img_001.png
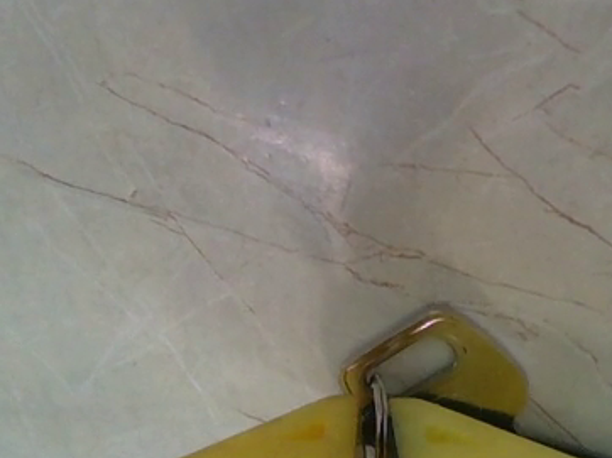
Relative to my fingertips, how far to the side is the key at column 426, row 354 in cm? 0.7cm right.
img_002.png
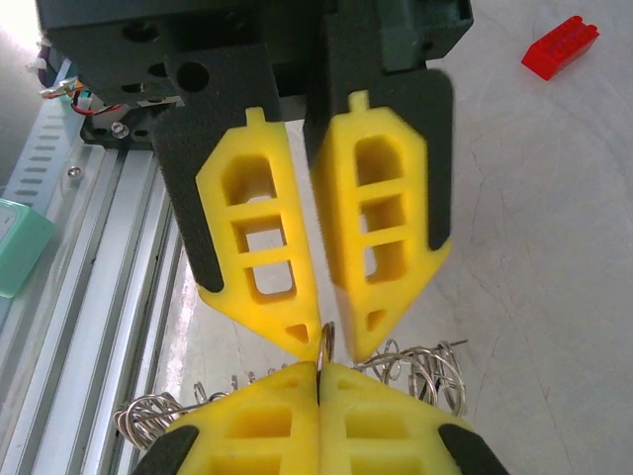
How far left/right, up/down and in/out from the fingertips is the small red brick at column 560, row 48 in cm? 22.2cm right, 7.4cm up and 32.2cm forward.
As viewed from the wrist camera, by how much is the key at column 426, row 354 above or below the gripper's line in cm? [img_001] 1.0cm up.
